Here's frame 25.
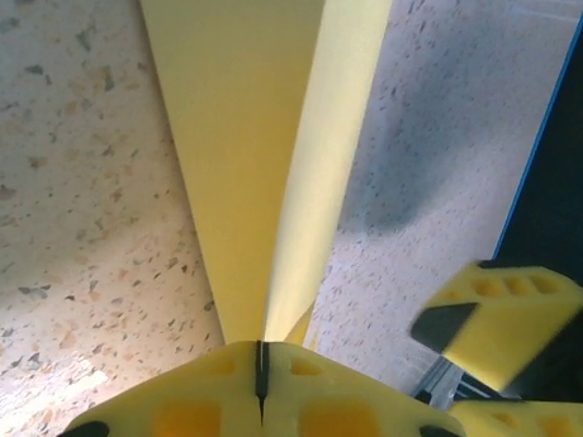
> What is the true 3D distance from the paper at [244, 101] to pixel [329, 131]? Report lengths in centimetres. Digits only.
4.4
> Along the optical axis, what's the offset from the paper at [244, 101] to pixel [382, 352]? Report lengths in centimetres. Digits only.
21.6
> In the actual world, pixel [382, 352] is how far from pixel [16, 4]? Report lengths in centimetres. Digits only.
31.0
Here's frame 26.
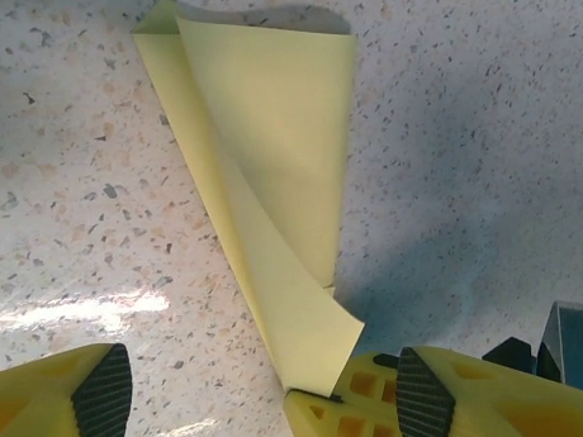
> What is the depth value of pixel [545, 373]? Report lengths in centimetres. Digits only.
18.1
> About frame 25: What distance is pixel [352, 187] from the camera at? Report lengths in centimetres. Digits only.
19.9
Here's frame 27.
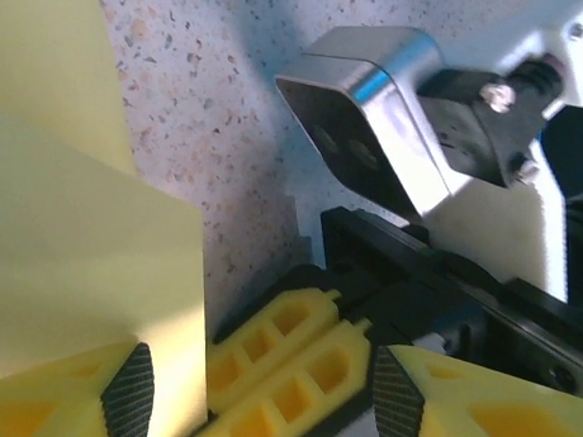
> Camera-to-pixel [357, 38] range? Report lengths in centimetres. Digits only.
11.7
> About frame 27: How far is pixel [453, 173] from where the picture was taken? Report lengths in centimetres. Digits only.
11.4
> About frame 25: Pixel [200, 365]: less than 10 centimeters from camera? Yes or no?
yes
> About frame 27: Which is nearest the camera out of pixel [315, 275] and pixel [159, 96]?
pixel [159, 96]
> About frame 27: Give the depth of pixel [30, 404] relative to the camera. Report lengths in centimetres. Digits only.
6.9
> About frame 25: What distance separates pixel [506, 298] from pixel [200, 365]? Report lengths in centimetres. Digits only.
15.2
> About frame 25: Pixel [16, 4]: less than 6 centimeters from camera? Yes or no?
no
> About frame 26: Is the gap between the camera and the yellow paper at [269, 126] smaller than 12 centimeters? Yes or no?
no
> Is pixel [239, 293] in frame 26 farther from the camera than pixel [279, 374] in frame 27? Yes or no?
yes
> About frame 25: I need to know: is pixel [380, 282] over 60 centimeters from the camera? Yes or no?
no
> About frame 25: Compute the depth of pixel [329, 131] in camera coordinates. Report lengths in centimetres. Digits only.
15.8
